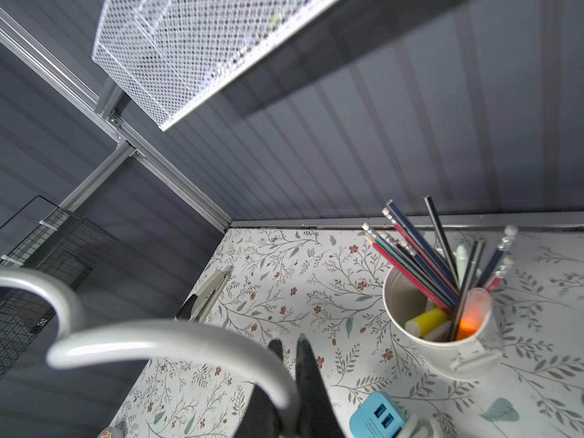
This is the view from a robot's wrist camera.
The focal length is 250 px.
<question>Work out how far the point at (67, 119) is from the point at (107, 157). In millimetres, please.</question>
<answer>Between the point at (67, 119) and the point at (107, 157), the distance is 113 millimetres.</answer>
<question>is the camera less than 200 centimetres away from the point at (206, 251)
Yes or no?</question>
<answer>yes</answer>
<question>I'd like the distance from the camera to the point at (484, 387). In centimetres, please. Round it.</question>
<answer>The point at (484, 387) lies at roughly 26 centimetres from the camera.</answer>
